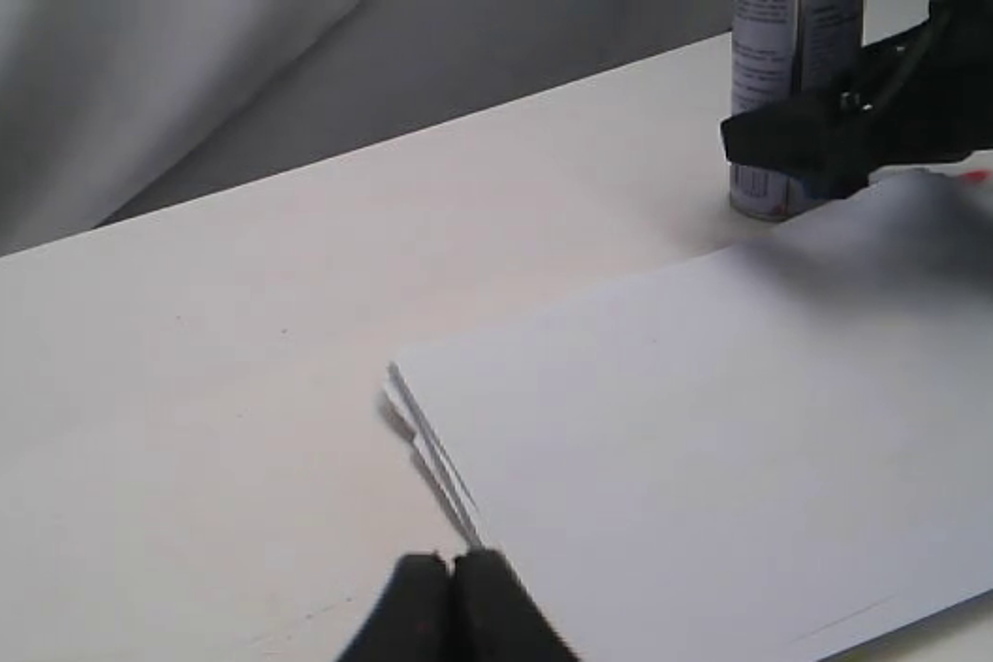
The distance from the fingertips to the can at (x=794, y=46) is 42cm.
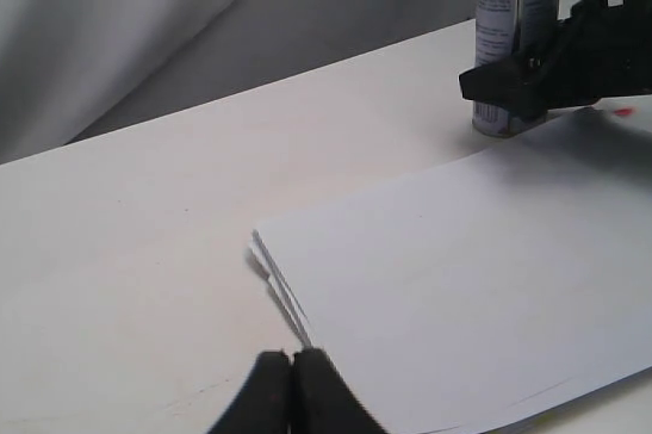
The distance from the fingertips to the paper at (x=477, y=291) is 26cm.
